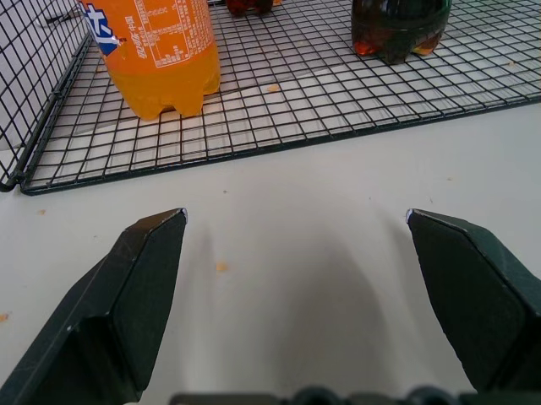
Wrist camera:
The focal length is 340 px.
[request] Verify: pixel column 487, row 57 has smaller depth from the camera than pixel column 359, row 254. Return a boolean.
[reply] false
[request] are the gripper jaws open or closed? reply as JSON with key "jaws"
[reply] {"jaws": "open"}
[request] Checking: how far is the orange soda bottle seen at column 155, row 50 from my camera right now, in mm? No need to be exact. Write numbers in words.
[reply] one hundred sixty-eight millimetres
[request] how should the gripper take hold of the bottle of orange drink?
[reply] Grip it gently around the sides, keep it upright.
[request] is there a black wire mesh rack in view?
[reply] Yes, across the top.
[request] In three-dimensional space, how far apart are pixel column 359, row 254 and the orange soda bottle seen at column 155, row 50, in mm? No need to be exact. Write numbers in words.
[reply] one hundred forty millimetres
